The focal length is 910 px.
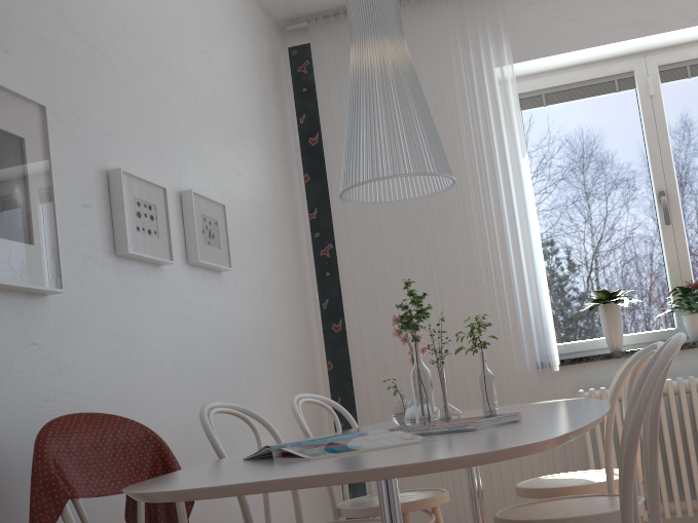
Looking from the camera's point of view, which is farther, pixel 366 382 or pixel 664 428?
pixel 366 382

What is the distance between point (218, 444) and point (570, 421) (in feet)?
3.50

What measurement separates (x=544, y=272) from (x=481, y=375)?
1.98m

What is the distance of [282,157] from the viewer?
4.65m

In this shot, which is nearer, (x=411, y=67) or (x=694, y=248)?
(x=411, y=67)

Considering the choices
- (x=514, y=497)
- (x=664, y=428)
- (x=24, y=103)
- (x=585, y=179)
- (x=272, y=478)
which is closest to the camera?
(x=272, y=478)

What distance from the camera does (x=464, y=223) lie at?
4511 millimetres

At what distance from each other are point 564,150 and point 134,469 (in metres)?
3.21

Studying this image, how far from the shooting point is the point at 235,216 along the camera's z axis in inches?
154

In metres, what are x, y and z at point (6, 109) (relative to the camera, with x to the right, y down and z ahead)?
(-0.87, -0.38, 2.37)

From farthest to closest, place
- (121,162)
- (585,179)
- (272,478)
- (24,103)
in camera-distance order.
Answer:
(585,179) > (121,162) > (24,103) > (272,478)

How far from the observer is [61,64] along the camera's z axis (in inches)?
109

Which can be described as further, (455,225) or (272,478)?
(455,225)

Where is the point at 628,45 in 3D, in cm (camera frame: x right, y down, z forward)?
(140, -108, 455)

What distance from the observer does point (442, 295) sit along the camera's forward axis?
4.50 meters

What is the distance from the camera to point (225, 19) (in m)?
4.19

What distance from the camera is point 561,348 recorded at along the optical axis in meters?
4.61

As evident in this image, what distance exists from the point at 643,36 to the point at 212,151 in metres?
2.22

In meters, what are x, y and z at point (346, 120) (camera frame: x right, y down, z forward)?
(0.00, -0.35, 2.28)

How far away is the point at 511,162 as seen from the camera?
176 inches

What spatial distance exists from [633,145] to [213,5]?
2.21 m

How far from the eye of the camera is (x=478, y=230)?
4491 mm

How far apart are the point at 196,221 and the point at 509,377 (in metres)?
1.80
